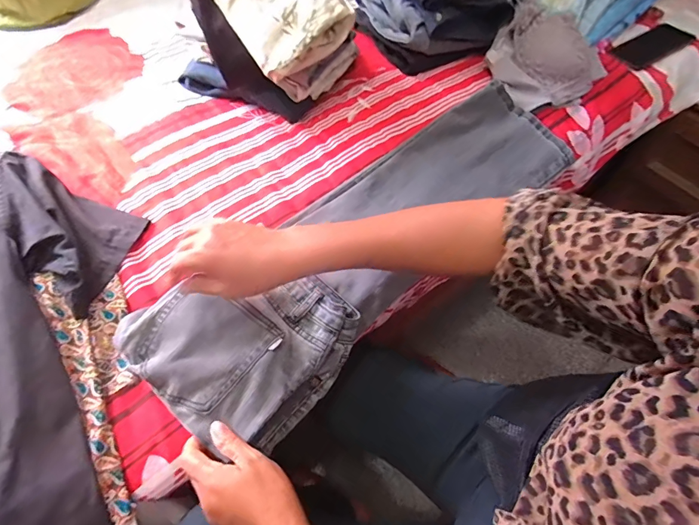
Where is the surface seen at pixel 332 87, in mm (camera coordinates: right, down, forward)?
(-31, -313, 706)

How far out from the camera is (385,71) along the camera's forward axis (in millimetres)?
749

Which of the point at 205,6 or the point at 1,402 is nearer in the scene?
the point at 1,402

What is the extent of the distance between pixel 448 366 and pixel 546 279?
27.14 inches

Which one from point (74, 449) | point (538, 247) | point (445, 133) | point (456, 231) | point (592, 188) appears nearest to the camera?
point (538, 247)

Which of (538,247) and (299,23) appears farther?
(299,23)

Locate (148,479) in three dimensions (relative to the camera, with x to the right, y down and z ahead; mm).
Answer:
(-223, 241, 436)

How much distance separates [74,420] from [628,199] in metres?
1.205

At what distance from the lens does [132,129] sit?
2.138 feet

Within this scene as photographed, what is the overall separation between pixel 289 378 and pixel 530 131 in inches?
22.16

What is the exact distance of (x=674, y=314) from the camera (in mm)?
253

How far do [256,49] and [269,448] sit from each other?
1.810ft

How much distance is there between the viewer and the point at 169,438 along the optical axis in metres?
0.456

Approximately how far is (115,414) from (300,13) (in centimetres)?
59.5

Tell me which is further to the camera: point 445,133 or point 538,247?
point 445,133

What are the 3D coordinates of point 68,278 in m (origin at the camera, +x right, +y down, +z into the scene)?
(-0.338, 0.019, 0.474)

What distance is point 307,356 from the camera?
463 millimetres

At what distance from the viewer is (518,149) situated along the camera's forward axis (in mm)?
659

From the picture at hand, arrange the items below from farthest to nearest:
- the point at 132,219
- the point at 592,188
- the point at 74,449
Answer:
the point at 592,188, the point at 132,219, the point at 74,449

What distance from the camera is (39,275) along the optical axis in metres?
0.489

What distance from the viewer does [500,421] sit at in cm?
41.4

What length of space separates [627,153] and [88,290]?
1090mm

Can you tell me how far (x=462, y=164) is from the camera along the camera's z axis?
2.118ft
